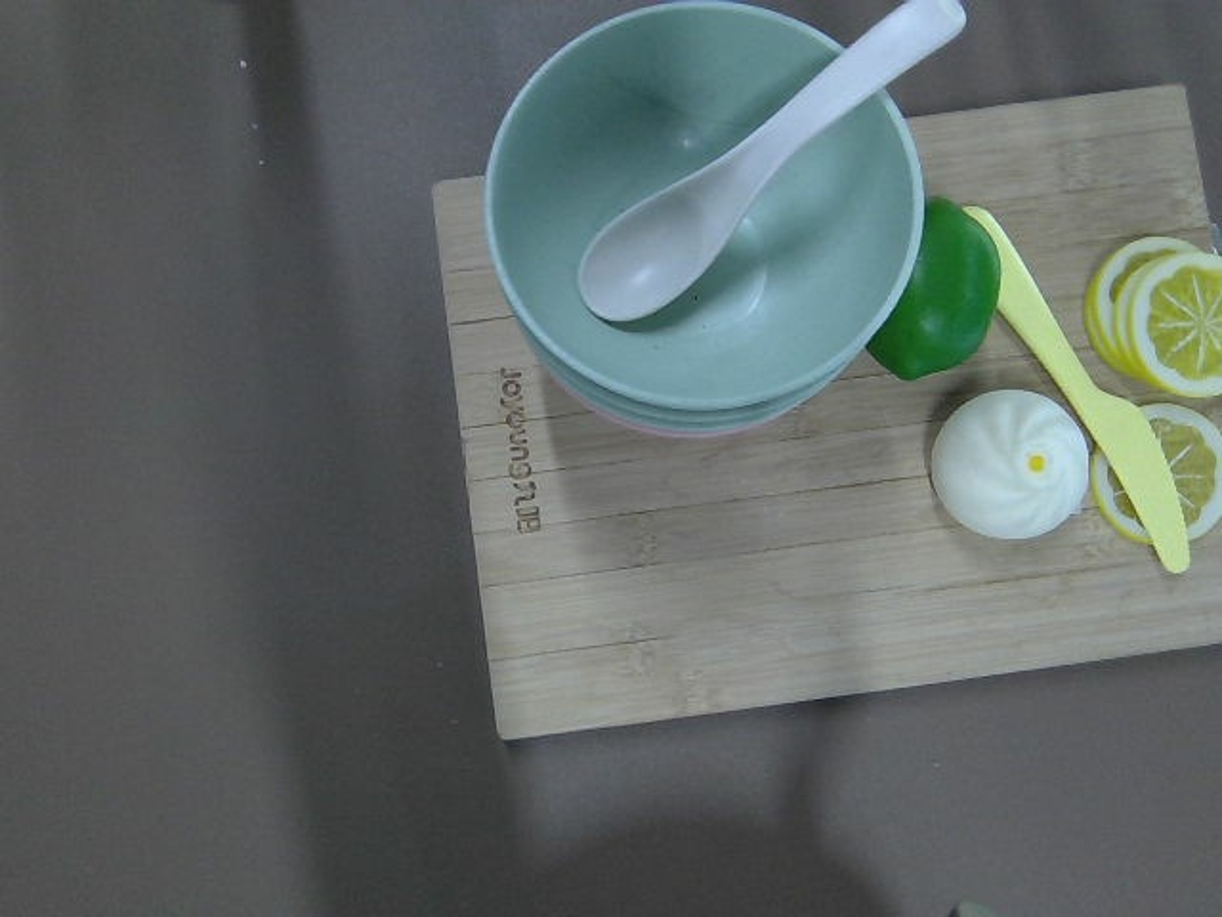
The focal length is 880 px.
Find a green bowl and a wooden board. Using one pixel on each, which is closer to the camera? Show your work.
Green bowl: pixel (821, 213), depth ≈ 31.5 cm
Wooden board: pixel (764, 612), depth ≈ 37.2 cm
Comparison: 31.5 < 37.2
Closer: green bowl
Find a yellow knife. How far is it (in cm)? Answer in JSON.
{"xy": [1089, 383], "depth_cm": 37.0}
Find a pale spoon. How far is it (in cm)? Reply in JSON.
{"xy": [650, 258], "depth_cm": 31.6}
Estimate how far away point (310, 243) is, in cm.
39.2
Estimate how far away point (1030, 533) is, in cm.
35.1
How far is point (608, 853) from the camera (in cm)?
37.2
